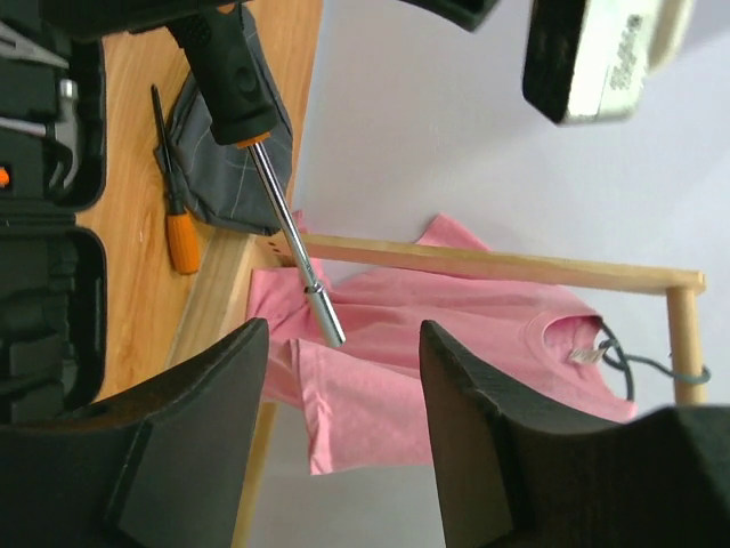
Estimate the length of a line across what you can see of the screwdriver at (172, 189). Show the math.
True span ≈ 18.5 cm
Endpoints: (154, 86), (188, 274)
Span in pixels = √((188 - 154)² + (274 - 86)²) = 191 px
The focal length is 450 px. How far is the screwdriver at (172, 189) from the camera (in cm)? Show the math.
Distance = focal length × true span / span in pixels = 450 × 18.5 / 191 = 43.6 cm
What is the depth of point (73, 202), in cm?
30.9
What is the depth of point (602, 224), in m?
0.700
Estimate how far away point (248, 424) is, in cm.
12.5
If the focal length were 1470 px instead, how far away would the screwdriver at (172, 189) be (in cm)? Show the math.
Distance = focal length × true span / span in pixels = 1470 × 18.5 / 191 = 142.4 cm
